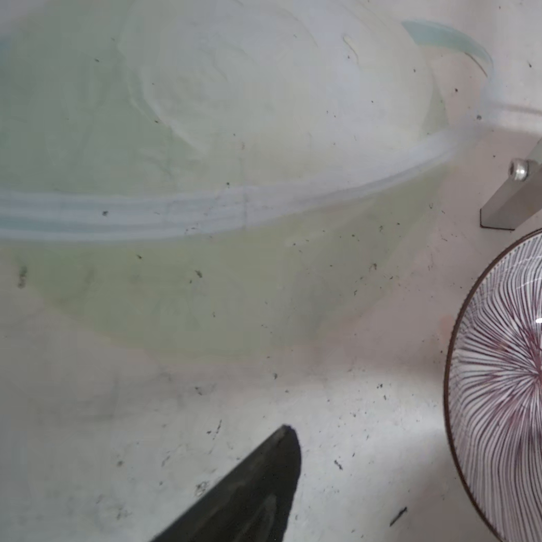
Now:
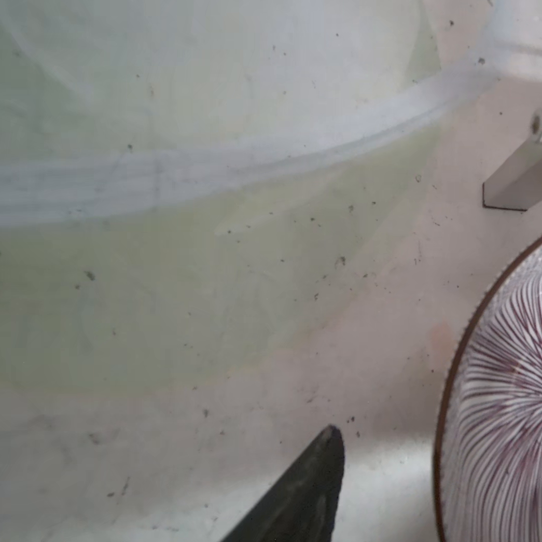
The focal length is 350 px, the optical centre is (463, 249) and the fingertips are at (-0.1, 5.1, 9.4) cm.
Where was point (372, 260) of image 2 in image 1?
[396, 266]
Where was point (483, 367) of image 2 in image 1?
[477, 342]
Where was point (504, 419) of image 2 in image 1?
[496, 385]
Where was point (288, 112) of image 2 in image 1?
[336, 158]
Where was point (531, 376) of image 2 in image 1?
[517, 355]
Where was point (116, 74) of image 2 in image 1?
[220, 134]
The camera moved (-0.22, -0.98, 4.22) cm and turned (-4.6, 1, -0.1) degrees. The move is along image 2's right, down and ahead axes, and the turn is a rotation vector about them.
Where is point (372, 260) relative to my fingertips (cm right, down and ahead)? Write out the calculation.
In image 1: (396, 266)
Lens distortion: small
With the camera's turn undone = (396, 266) rotated by (4.6, -1, 0.1) degrees = (390, 238)
Parallax in y = 238 − 260 = -22 px
Pixels from centre = 238 − 249 = -11 px
Depth = (focal length × move down − pixels from centre × move ahead) ÷ parallax = (350 × (-0.98) − (-11) × 4.22) ÷ (-22) = (-343 − (-46.42)) ÷ (-22) = -296.58 ÷ (-22) = 13.5 cm
Right of the camera = (x − centre x) × depth ÷ focal length = (372 − 463) × 13.5 ÷ 350 = -3.5 cm
Down from the camera = (y − centre y) × depth ÷ focal length = (260 − 249) × 13.5 ÷ 350 = 0.4 cm
Offset = (right, down, depth) − fingertips = (-3.5, 0.4, 13.5) − (-0.1, 5.1, 9.4) = (-3.4, -4.7, 4.1) cm
Between the fingers? no
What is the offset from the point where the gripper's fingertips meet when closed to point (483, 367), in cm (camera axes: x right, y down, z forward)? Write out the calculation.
In image 1: (477, 342)
Lens distortion: small
With the camera's turn undone = (477, 342) rotated by (4.6, -1, 0.1) degrees = (471, 312)
Parallax in y = 312 − 367 = -55 px
Pixels from centre = 312 − 249 = 63 px
Depth = (focal length × move down − pixels from centre × move ahead) ÷ parallax = (350 × (-0.98) − 63 × 4.22) ÷ (-55) = (-343 − 265.86) ÷ (-55) = -608.86 ÷ (-55) = 11.1 cm
Right of the camera ≈ 0.7 cm
Down from the camera ≈ 3.5 cm
Offset = (right, down, depth) − fingertips = (0.7, 3.5, 11.1) − (-0.1, 5.1, 9.4) = (0.8, -1.6, 1.7) cm
Between the fingers? no
